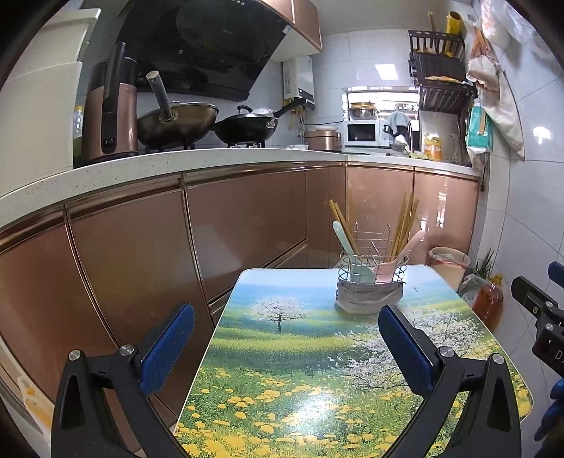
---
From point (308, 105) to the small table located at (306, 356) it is 189.3 cm.
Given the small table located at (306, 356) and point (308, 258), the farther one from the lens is point (308, 258).
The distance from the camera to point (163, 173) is 36.0 cm.
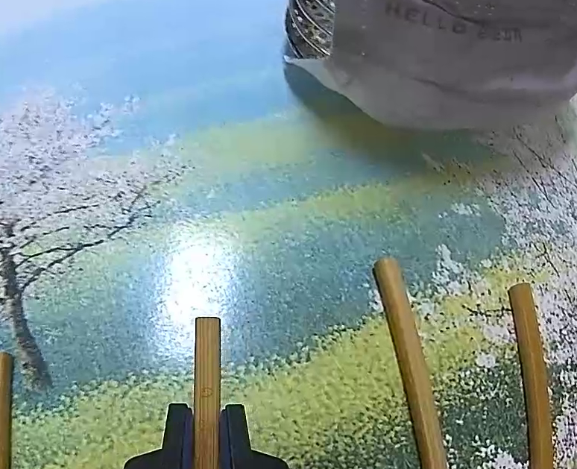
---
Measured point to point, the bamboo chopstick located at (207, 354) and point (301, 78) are 11.2 cm apart.
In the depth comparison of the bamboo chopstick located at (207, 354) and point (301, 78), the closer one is the bamboo chopstick located at (207, 354).
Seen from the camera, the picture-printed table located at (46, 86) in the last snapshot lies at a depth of 15.9 cm.
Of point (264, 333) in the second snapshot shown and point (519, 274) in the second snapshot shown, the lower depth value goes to point (264, 333) in the second snapshot shown.
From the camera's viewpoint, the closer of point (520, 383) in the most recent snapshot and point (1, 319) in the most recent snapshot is point (1, 319) in the most recent snapshot.
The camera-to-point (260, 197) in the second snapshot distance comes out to 15.2 cm.
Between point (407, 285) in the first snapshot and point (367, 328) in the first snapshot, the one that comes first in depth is point (367, 328) in the first snapshot.
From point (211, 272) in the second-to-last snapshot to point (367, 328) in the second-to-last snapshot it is 39.1 cm.
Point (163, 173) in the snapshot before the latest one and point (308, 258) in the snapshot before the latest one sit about 76.3 cm from each other.
